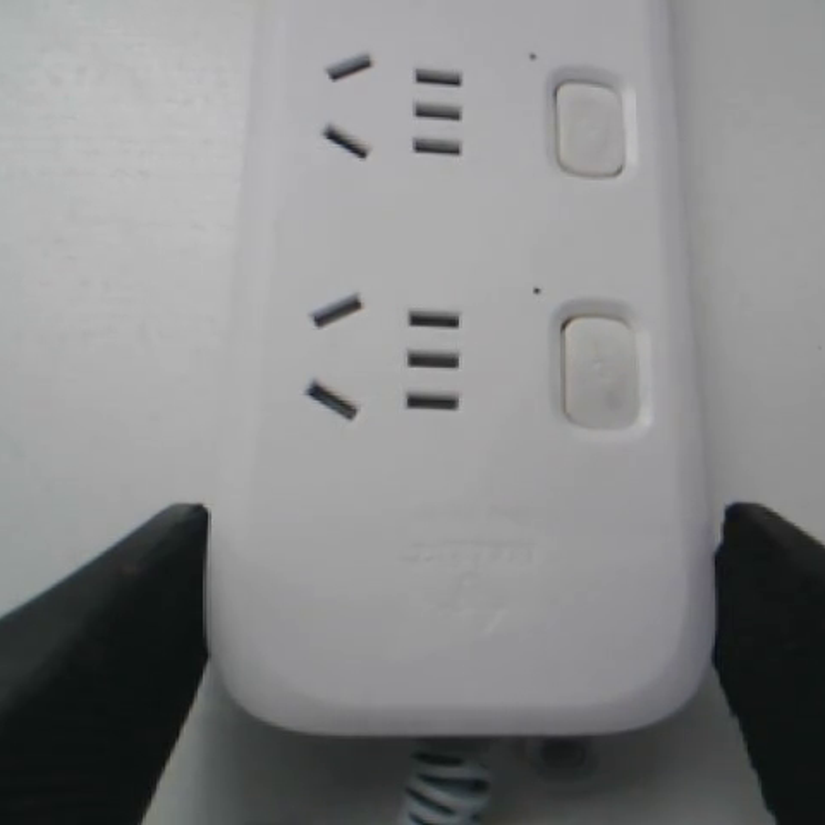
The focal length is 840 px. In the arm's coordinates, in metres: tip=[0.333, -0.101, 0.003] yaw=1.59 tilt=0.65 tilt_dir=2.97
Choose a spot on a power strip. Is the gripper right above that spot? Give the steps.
Power strip: pixel (464, 466)
Spot straight below the gripper: (472, 600)
Error right in the picture ~ -0.003 m
Error up in the picture ~ 0.017 m
Picture right, in the arm's axes = (cos(yaw), sin(yaw)) = (cos(1.59), sin(1.59)) = (-0.019, 1.000)
Picture up, in the arm's axes = (-sin(yaw), cos(yaw)) = (-1.000, -0.019)
Move = error right * picture right + error up * picture up = -0.003 * (-0.019, 1.000) + 0.017 * (-1.000, -0.019) = (-0.017, -0.003) m
Target = tip + move = (0.333, -0.101) + (-0.017, -0.003) = (0.316, -0.104) m
Length of the move = sqrt((-0.017)**2 + (-0.003)**2) = 0.017 m
Lined up (within 0.02 m)? 0.017 < 0.02, so yes
